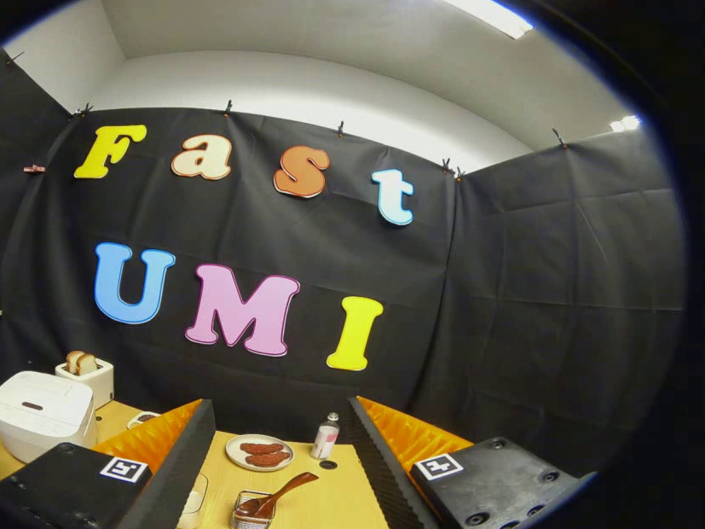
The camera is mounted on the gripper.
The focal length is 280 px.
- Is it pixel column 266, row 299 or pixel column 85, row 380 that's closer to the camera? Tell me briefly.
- pixel column 85, row 380
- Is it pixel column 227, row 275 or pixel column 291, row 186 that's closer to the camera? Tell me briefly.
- pixel column 227, row 275
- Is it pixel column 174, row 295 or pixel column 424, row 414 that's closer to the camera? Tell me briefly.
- pixel column 174, row 295
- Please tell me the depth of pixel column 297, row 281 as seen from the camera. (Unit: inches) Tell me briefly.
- Somewhere near 36.5 inches.
